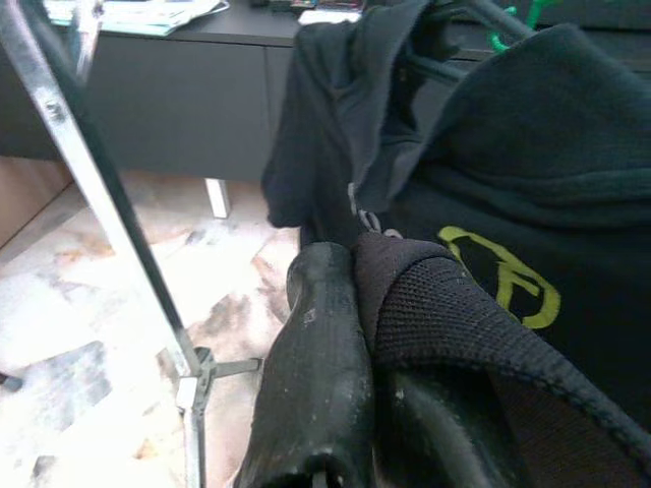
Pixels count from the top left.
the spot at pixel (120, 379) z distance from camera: 87 cm
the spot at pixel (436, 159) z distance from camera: 18 cm
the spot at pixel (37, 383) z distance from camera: 86 cm
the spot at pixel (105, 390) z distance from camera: 85 cm
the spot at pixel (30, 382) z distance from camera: 86 cm
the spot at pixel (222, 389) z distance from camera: 86 cm
